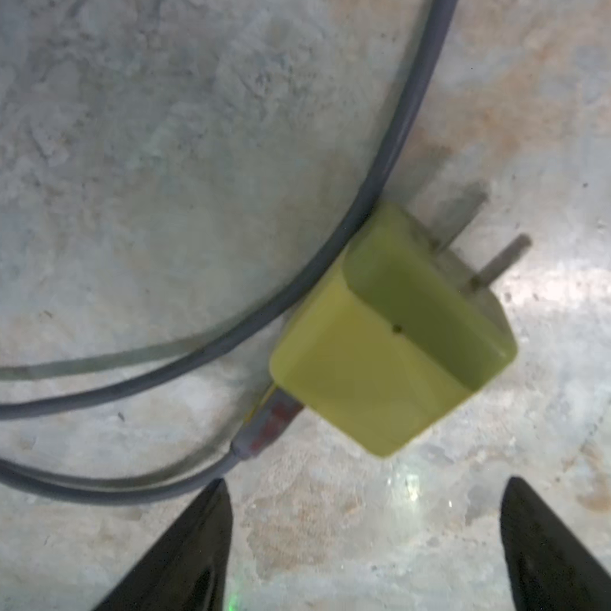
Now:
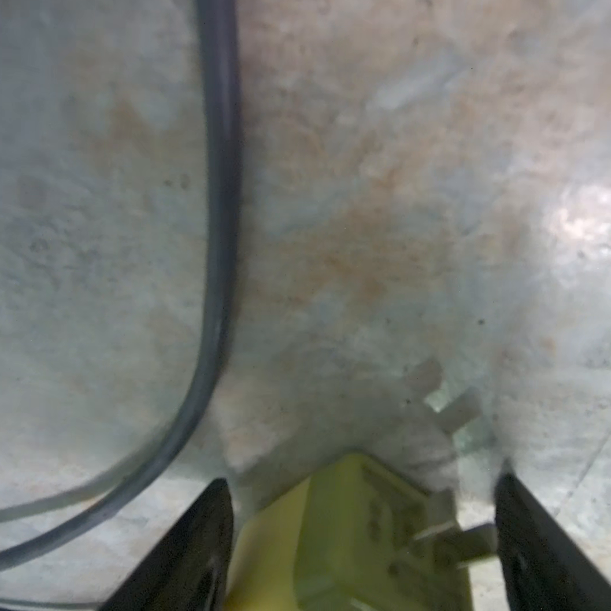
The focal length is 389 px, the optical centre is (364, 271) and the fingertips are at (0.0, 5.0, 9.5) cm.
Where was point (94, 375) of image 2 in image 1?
[258, 208]
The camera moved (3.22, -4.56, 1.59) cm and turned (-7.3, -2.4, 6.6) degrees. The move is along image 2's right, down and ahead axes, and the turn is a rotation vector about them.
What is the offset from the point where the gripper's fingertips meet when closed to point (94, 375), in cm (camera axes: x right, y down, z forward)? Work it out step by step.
Same point in image 1: (258, 208)
Lens distortion: small
Without the rotation = (258, 208) rotated by (7.3, 2.4, -6.6) degrees = (263, 169)
Parallax in y = 169 - 375 = -206 px
Pixels from centre = 169 - 271 = -102 px
Depth = (focal length * move down - pixels from centre * move ahead) / parallax = (389 * (-4.56) - (-102) * 1.59) / (-206) = (-1773.84 - (-162.18)) / (-206) = -1611.66 / (-206) = 7.8 cm
Right of the camera = (x - centre x) * depth / focal length = (94 - 364) * 7.8 / 389 = -5.4 cm
Down from the camera = (y - centre y) * depth / focal length = (375 - 271) * 7.8 / 389 = 2.1 cm
Offset = (right, down, depth) - fingertips = (-5.4, 2.1, 7.8) - (0.0, 5.0, 9.5) = (-5.4, -2.9, -1.7) cm
Between the fingers? no
